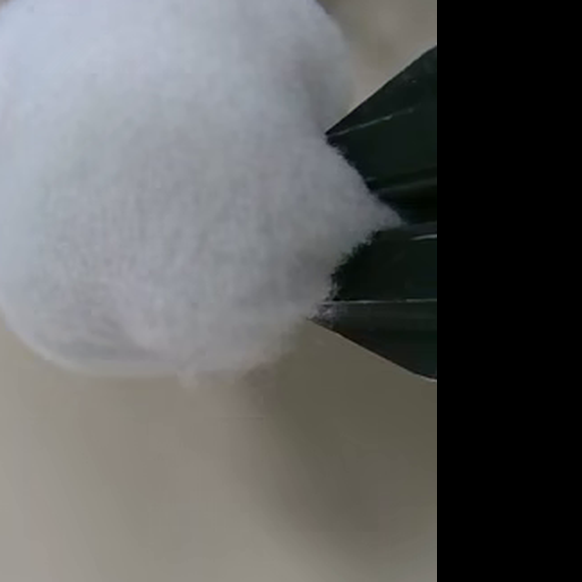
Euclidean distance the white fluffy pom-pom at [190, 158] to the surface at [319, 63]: 30 mm.
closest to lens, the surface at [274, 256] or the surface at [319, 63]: The surface at [274, 256].
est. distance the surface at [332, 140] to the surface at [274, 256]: 17 mm.
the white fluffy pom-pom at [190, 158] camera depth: 66 mm.
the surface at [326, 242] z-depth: 67 mm.
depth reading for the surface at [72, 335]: 71 mm.
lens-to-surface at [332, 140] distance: 73 mm.
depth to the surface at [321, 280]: 68 mm.
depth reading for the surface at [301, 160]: 69 mm.
